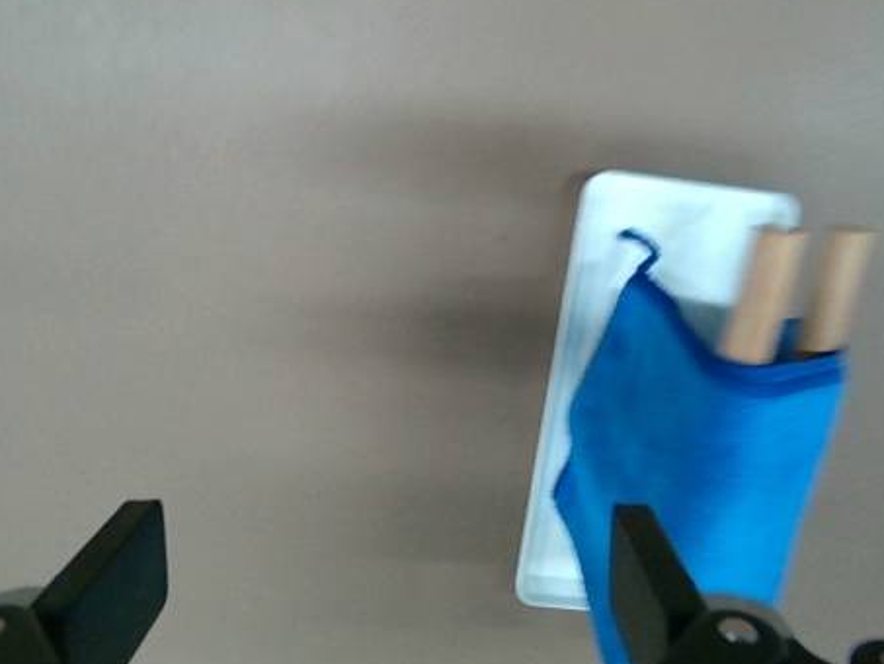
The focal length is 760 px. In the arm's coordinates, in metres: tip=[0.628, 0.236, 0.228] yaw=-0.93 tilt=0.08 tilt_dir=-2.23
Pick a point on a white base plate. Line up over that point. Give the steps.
White base plate: pixel (664, 206)
Going straight down, the gripper lands at: (406, 314)
Offset right in the image ~ 0.130 m
Offset up in the image ~ 0.054 m
Image right, in the arm's axes = (cos(yaw), sin(yaw)) = (cos(-0.93), sin(-0.93)) = (0.598, -0.802)
Image up, in the arm's axes = (-sin(yaw), cos(yaw)) = (0.802, 0.598)
Move = offset right * image right + offset up * image up = 0.130 * (0.598, -0.802) + 0.054 * (0.802, 0.598) = (0.121, -0.072) m
New position = tip + move = (0.628, 0.236) + (0.121, -0.072) = (0.749, 0.164) m
Length of the move = sqrt(0.121**2 + (-0.072)**2) = 0.141 m
Lined up already (within 0.02 m)? 0.141 >= 0.02, so no
